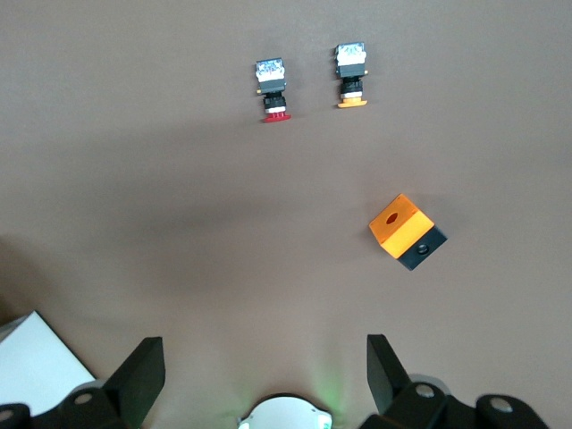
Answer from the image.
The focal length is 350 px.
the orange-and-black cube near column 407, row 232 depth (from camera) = 19 inches.
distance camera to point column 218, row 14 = 17 inches.
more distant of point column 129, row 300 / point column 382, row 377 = Point column 129, row 300.
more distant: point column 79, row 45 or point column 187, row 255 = Point column 187, row 255.
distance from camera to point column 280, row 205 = 21 inches.
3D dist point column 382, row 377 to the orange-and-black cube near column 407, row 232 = 15 inches.
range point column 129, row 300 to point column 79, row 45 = 16 inches.
